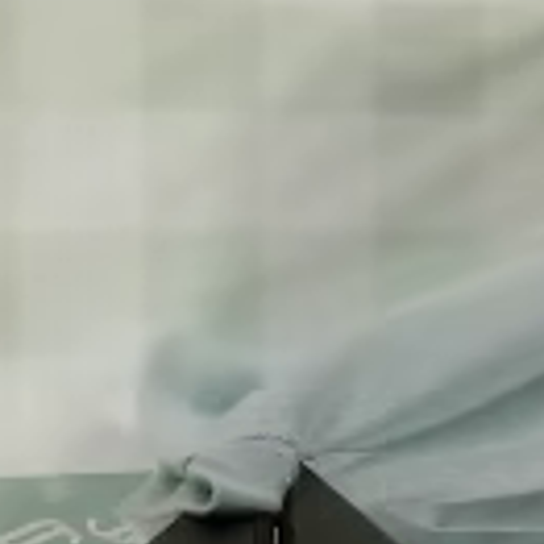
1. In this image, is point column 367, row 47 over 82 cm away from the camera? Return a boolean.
false
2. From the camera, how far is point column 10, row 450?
approximately 31.7 cm
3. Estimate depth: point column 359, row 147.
approximately 34.7 cm
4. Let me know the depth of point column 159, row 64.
approximately 33.6 cm
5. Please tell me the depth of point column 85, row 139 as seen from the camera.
approximately 33.0 cm
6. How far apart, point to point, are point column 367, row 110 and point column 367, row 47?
approximately 2.2 cm
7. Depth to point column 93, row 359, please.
approximately 32.4 cm
